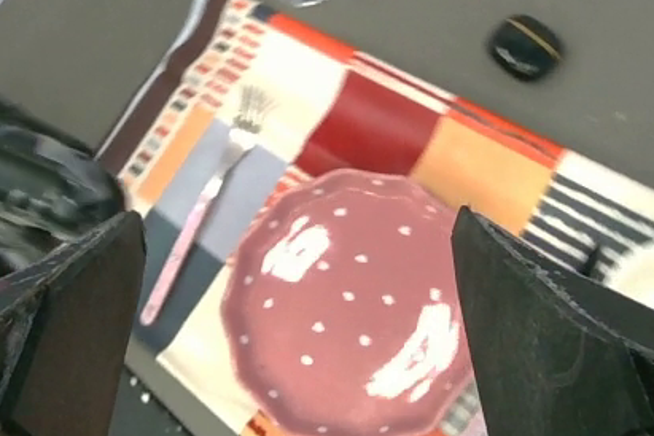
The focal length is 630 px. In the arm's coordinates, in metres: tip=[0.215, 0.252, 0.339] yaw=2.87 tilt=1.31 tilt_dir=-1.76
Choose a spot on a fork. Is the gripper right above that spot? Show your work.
Fork: pixel (256, 104)
Going straight down, the gripper lands at: (444, 353)
Gap right in the picture ~ -0.145 m
Gap up in the picture ~ 0.213 m
Picture right, in the arm's axes = (cos(yaw), sin(yaw)) = (cos(2.87), sin(2.87)) = (-0.963, 0.268)
Picture up, in the arm's axes = (-sin(yaw), cos(yaw)) = (-0.268, -0.963)
Move = gap right * picture right + gap up * picture up = -0.145 * (-0.963, 0.268) + 0.213 * (-0.268, -0.963) = (0.083, -0.244) m
Target = tip + move = (0.215, 0.252) + (0.083, -0.244) = (0.298, 0.008) m
Length of the move = sqrt(0.083**2 + (-0.244)**2) = 0.258 m
Lined up (within 0.02 m)? 0.258 >= 0.02, so no
